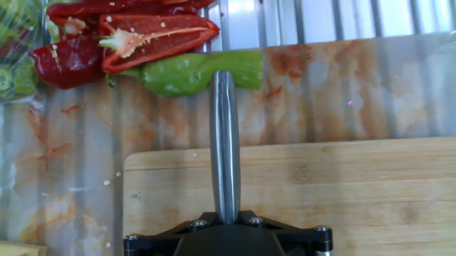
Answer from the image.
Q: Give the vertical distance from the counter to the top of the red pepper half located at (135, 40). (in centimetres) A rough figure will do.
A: 5 cm
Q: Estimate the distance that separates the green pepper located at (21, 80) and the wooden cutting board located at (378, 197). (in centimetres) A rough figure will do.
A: 37 cm
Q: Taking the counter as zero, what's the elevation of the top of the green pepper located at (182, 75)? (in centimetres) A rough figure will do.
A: 3 cm
